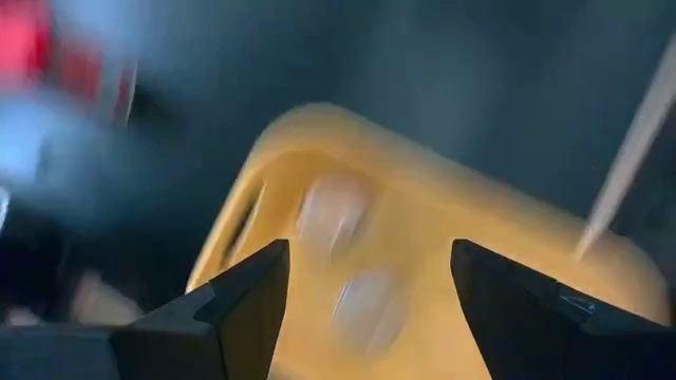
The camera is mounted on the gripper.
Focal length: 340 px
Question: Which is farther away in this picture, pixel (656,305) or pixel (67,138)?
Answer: Pixel (67,138).

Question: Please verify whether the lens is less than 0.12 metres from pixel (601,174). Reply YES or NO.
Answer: NO.

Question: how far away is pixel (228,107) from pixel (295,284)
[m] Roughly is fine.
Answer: About 0.15 metres.

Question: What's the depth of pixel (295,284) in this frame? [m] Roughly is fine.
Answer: About 0.26 metres.

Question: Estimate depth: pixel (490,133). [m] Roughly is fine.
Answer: About 0.24 metres.

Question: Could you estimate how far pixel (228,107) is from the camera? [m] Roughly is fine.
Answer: About 0.27 metres.

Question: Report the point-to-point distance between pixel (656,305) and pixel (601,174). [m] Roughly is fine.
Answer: About 0.09 metres.

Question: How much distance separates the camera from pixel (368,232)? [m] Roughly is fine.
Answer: About 0.25 metres.

